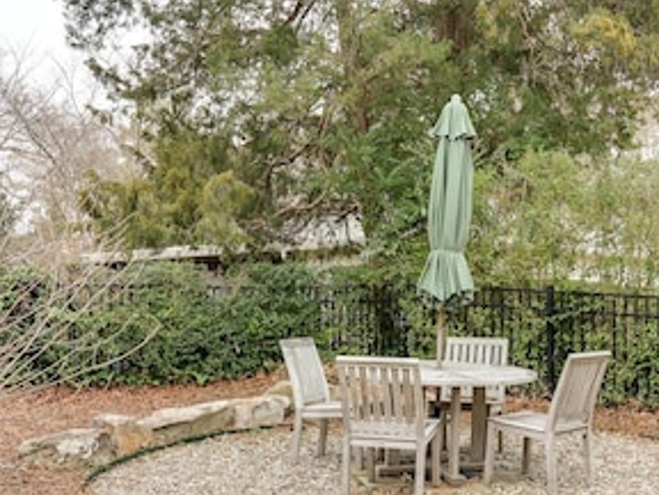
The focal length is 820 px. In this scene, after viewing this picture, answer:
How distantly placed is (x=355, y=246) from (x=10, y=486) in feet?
20.6

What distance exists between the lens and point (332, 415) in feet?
18.1

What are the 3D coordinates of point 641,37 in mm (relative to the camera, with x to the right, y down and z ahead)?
(3437, -2301, 8775)

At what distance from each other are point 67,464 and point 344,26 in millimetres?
5260

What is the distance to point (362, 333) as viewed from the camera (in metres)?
10.1

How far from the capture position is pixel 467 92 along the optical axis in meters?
9.38

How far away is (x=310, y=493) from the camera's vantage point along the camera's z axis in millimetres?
5041

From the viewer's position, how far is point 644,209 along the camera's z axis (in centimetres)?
801

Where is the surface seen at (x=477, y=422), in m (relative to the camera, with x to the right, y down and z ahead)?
(1.00, 1.18, 5.38)

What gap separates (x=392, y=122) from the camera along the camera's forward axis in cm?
922

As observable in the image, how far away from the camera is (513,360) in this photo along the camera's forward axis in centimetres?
829

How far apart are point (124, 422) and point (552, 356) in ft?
13.5

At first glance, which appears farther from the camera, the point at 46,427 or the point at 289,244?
the point at 289,244

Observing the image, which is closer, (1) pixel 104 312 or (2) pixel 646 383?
(2) pixel 646 383

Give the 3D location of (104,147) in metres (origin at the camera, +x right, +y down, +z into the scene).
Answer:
(-4.54, -2.00, 17.42)

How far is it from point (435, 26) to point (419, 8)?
1.10 ft

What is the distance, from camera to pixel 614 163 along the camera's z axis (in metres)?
8.30

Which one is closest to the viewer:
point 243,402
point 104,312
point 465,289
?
point 465,289

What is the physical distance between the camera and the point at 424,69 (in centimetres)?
917

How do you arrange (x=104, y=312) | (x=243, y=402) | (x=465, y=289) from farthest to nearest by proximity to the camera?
(x=104, y=312) > (x=243, y=402) > (x=465, y=289)

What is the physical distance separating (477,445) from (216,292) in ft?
16.9

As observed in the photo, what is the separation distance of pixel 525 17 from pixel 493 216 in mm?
2364

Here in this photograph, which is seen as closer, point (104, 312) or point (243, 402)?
point (243, 402)
